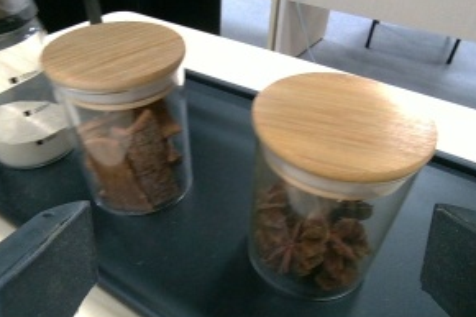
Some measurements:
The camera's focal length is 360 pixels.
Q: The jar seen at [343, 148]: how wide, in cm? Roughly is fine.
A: 6 cm.
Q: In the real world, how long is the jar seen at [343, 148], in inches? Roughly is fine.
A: 4 in.
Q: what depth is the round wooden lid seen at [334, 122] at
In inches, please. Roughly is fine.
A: 5 in.
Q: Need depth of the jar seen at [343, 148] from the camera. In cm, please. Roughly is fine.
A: 12 cm.
